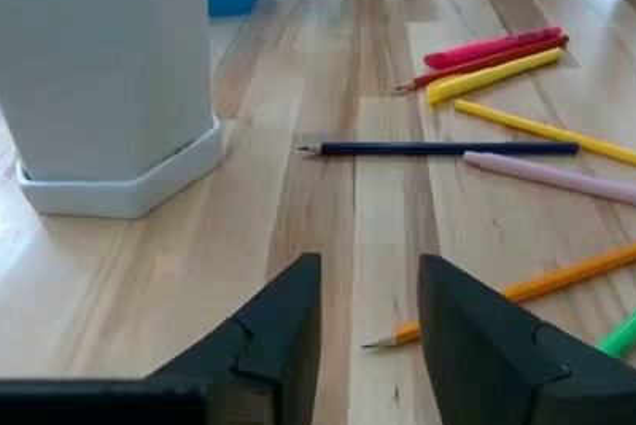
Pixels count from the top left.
Operator: hey which is nearer the gripper tips, the dark pencil near (333, 148) or the yellow pencil near (611, 152)? Reply in plain English.
Robot: I'd say the dark pencil.
Operator: Is the gripper currently to the right of the orange pencil near (593, 266), so that it must move left? (yes/no)
Robot: no
Operator: Quick one: fingertip distance to the pale pink pen? In centimeters, please. Reply in plain English.
Robot: About 23.8 cm straight-line.
Operator: how far till the fingertips are even with the orange pencil near (593, 266)
In centimeters, please. Reply in plain English.
Robot: Estimated 12.4 cm.
